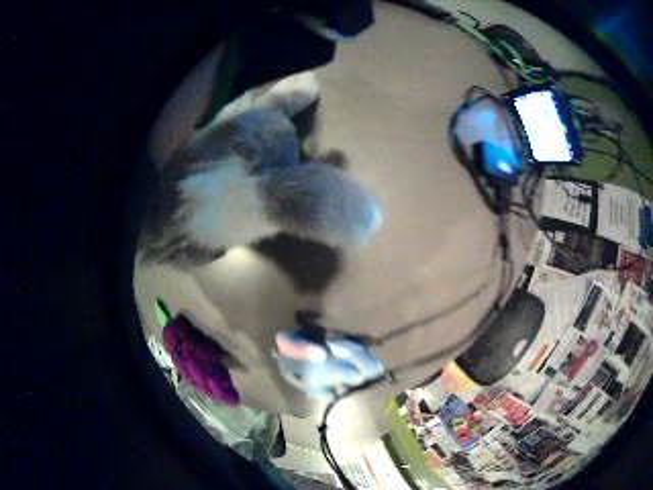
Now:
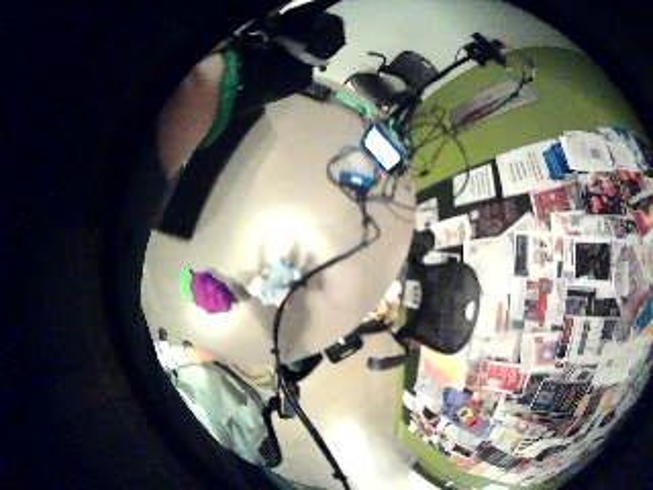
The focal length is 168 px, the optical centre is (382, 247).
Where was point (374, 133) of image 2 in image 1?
[544, 100]
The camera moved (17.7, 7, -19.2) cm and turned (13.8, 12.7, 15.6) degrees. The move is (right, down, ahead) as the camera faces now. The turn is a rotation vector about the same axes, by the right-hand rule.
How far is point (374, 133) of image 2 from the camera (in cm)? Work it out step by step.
Same point in image 1: (544, 100)
Lens distortion: too large to triangulate
Depth by eye ≈ 39.1 cm
